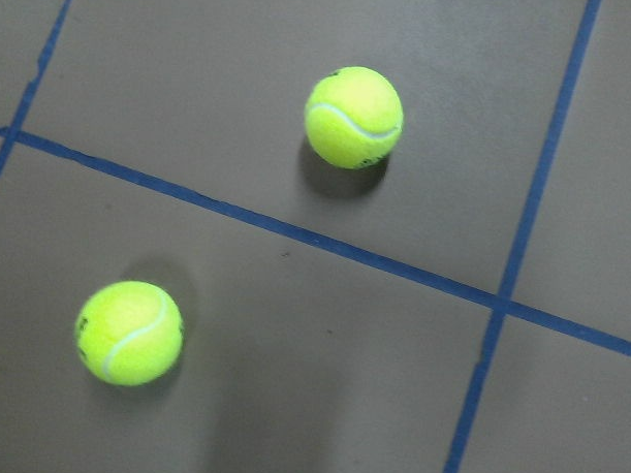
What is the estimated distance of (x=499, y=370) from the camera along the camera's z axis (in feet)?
1.075

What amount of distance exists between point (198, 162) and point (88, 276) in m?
0.121

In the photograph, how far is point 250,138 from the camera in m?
0.366

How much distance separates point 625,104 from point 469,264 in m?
0.162

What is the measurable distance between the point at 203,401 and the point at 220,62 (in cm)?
25.8

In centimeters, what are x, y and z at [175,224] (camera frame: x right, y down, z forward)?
(-10.7, -0.9, 36.4)

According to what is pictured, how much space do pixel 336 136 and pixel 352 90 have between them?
0.030m

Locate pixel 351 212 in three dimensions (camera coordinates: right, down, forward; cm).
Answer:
(2.7, -1.8, 35.1)

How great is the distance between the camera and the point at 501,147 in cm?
34.5

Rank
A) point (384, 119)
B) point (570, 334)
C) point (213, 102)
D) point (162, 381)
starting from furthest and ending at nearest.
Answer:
point (213, 102), point (162, 381), point (570, 334), point (384, 119)

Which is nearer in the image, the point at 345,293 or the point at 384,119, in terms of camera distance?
the point at 384,119

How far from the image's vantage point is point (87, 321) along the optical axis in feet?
0.968

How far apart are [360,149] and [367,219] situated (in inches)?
2.53

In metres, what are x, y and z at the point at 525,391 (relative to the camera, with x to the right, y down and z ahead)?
(0.143, 0.106, 0.324)

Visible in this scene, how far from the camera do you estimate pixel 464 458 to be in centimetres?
32.3

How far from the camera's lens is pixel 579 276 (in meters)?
0.330

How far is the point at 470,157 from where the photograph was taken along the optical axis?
346mm

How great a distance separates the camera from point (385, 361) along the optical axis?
0.336 m

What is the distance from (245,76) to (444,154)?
16.4 cm

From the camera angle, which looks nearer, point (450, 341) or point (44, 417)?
point (450, 341)

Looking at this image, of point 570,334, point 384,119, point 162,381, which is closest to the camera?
point 384,119

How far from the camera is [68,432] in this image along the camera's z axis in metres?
0.352

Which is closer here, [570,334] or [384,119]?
[384,119]
